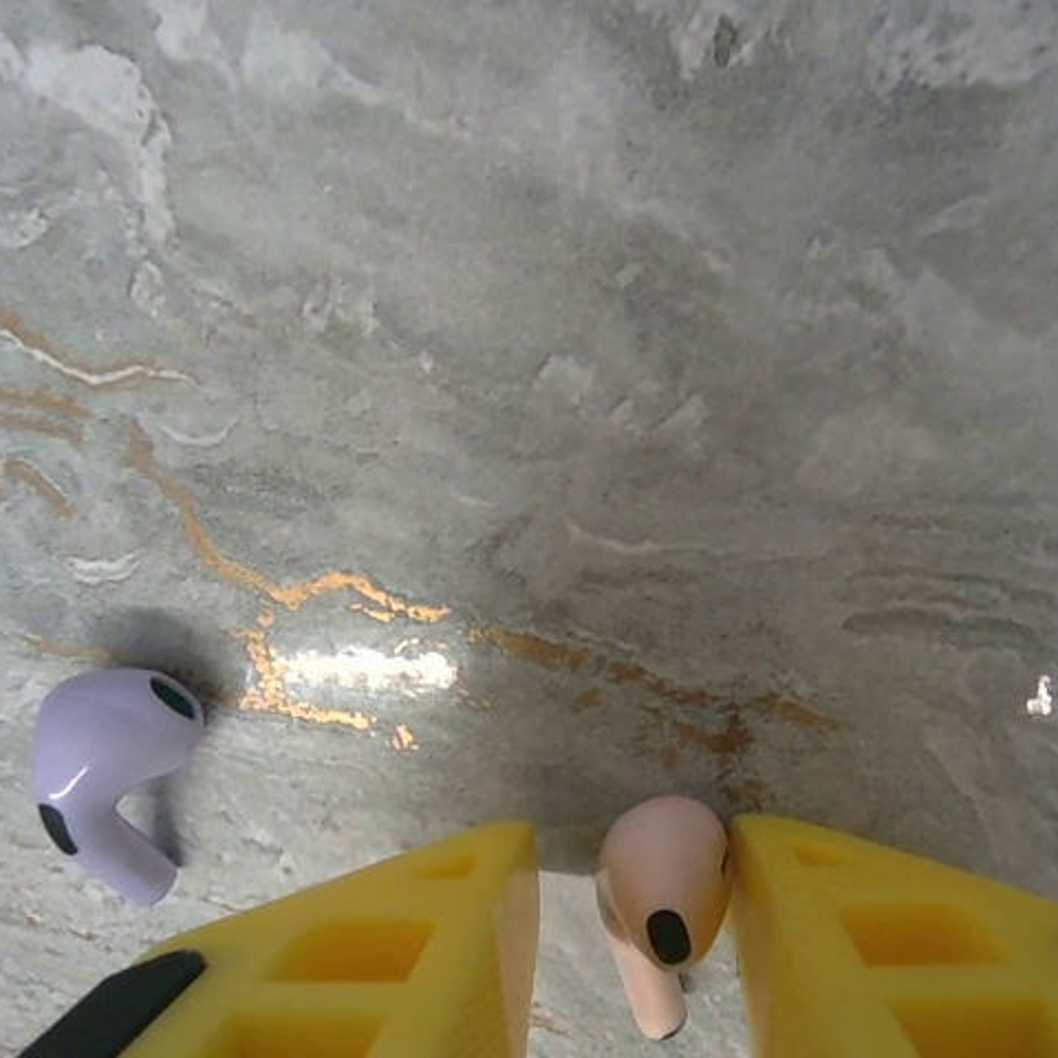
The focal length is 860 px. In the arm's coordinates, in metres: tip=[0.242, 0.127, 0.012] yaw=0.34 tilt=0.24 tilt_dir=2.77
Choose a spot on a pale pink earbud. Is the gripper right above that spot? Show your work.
Pale pink earbud: pixel (662, 893)
Going straight down, the gripper lands at: (636, 855)
Error right in the picture ~ 0.005 m
Error up in the picture ~ 0.001 m
Picture right, in the arm's axes = (cos(yaw), sin(yaw)) = (cos(0.34), sin(0.34)) = (0.943, 0.333)
Picture up, in the arm's axes = (-sin(yaw), cos(yaw)) = (-0.333, 0.943)
Move = error right * picture right + error up * picture up = 0.005 * (0.943, 0.333) + 0.001 * (-0.333, 0.943) = (0.004, 0.003) m
Goal = tip + move = (0.242, 0.127) + (0.004, 0.003) = (0.246, 0.130) m
Length of the move = sqrt(0.004**2 + 0.003**2) = 0.005 m
Lined up (within 0.02 m)? 0.005 < 0.02, so yes
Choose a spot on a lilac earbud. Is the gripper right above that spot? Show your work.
Lilac earbud: pixel (113, 776)
Going straight down, the gripper lands at: (636, 855)
Error right in the picture ~ -0.054 m
Error up in the picture ~ 0.010 m
Picture right, in the arm's axes = (cos(yaw), sin(yaw)) = (cos(0.34), sin(0.34)) = (0.943, 0.333)
Picture up, in the arm's axes = (-sin(yaw), cos(yaw)) = (-0.333, 0.943)
Move = error right * picture right + error up * picture up = -0.054 * (0.943, 0.333) + 0.010 * (-0.333, 0.943) = (-0.054, -0.009) m
Goal = tip + move = (0.242, 0.127) + (-0.054, -0.009) = (0.188, 0.118) m
Length of the move = sqrt((-0.054)**2 + (-0.009)**2) = 0.055 m
Lined up (within 0.02 m)? 0.055 >= 0.02, so no
